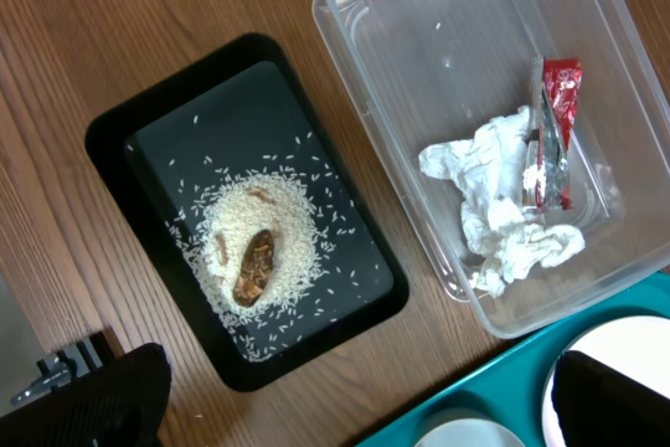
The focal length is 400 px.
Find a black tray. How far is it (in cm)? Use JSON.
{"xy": [236, 91], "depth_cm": 36.8}
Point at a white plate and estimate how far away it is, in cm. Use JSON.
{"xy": [648, 347], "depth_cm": 39.5}
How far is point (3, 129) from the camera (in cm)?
36.4
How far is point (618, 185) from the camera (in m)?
0.373
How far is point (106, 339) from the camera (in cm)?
38.3
